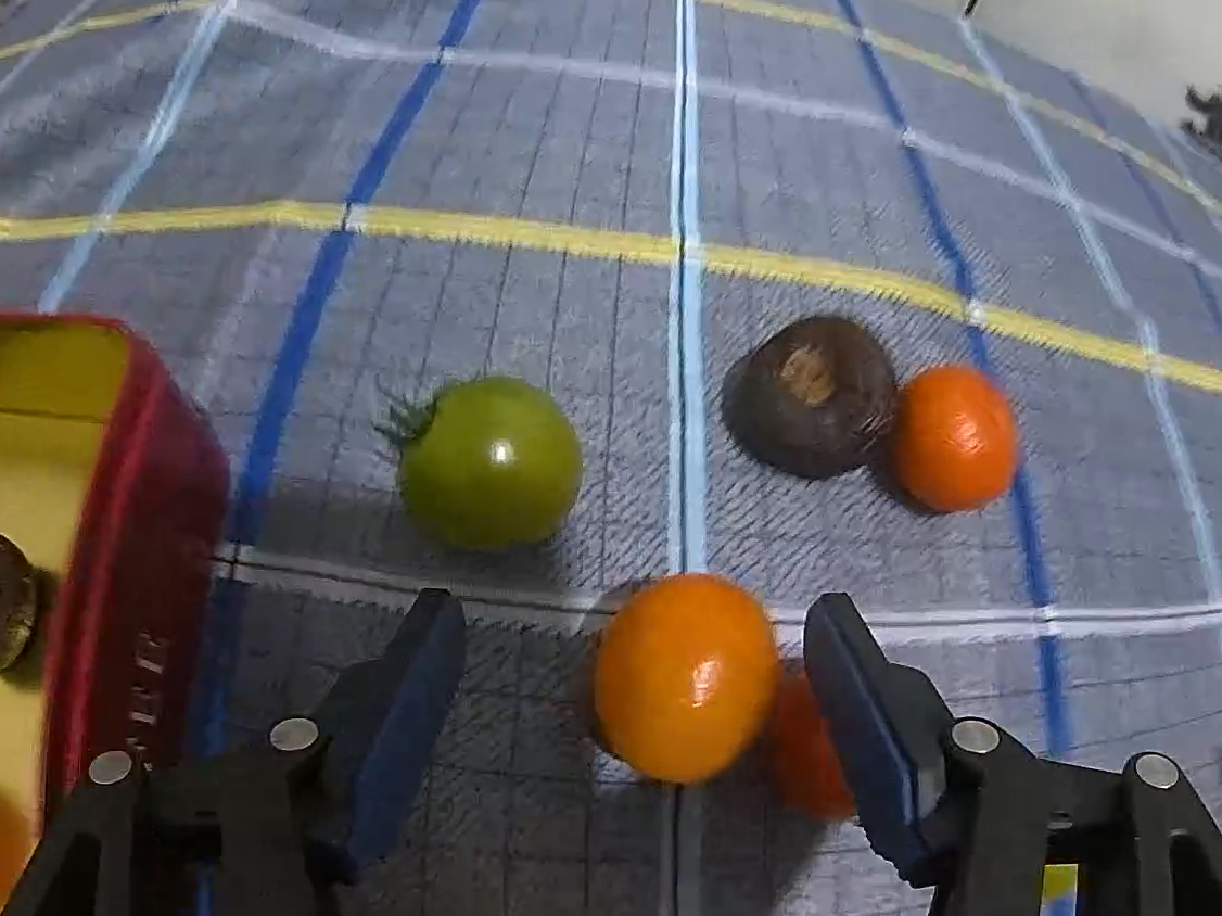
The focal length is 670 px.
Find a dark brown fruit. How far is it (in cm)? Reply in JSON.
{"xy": [806, 405], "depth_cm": 15.2}
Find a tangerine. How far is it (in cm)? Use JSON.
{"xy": [686, 665], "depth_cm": 10.7}
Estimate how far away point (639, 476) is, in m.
0.158
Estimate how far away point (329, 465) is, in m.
0.146
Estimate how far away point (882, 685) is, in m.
0.084
